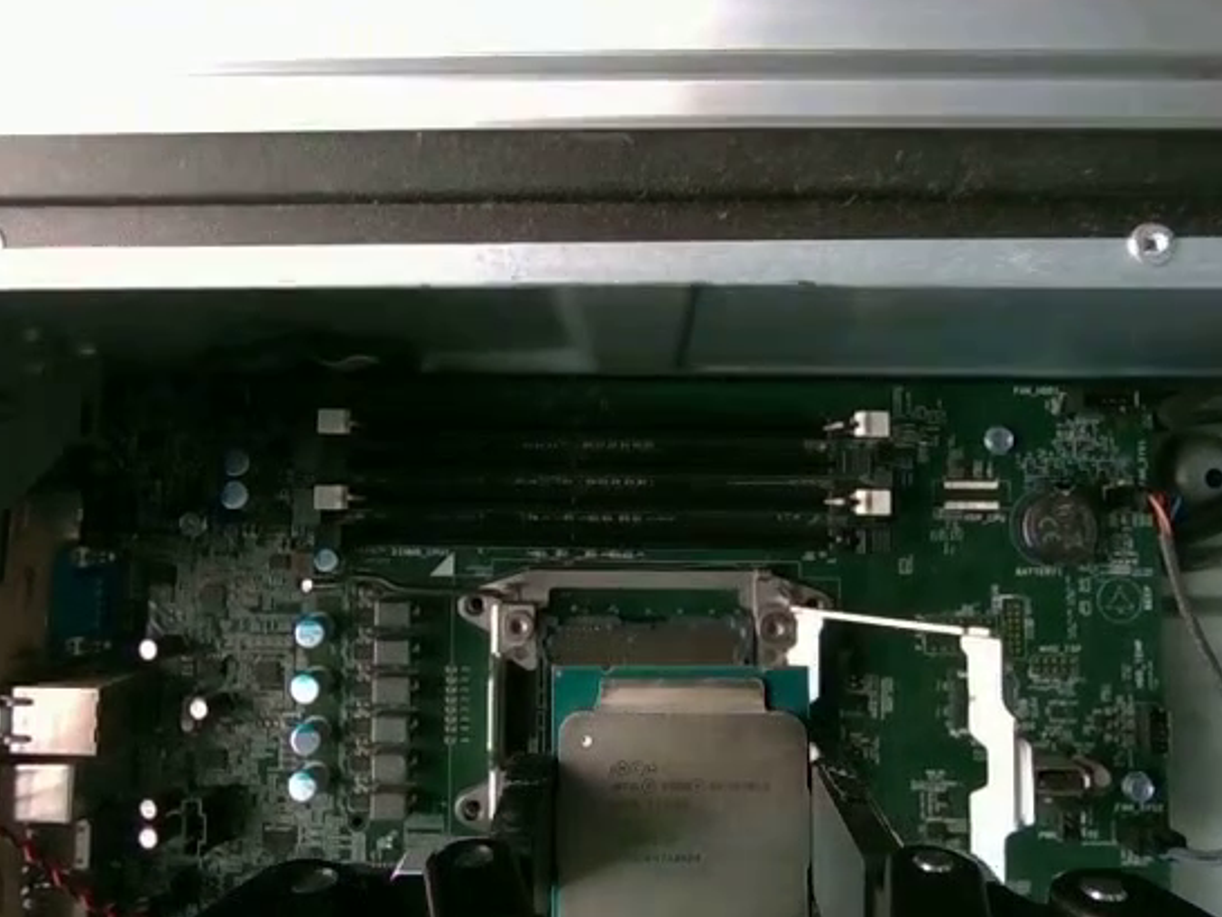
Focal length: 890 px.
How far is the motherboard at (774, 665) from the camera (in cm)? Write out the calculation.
True span ≈ 30.3 cm
Edges: (56, 653), (1161, 673)
Span in the image = √((1161 - 56)² + (673 - 653)²) = 1105 px
Depth = focal length × true span / span in the image = 890 × 30.3 / 1105 = 24.4 cm
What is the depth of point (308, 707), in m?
0.246
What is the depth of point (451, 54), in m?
0.280
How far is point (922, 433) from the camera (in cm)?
24.9
